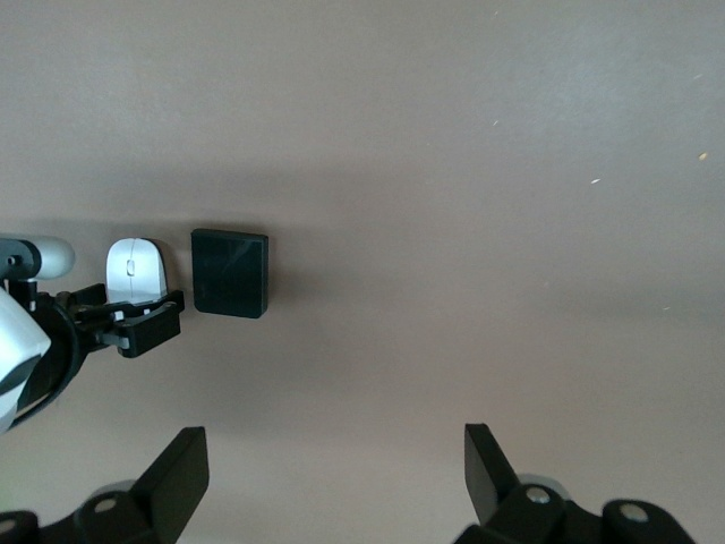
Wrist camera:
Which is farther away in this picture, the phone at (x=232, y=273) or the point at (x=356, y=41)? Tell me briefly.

I'd go with the phone at (x=232, y=273).

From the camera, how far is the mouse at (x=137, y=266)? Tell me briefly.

The camera is 16.4 inches from the mouse at (x=137, y=266).

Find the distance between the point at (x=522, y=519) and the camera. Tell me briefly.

Around 3.8 inches.

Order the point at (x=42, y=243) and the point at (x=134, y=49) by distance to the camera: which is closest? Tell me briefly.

The point at (x=42, y=243).

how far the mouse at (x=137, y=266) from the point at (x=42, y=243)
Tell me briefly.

approx 4.0 inches

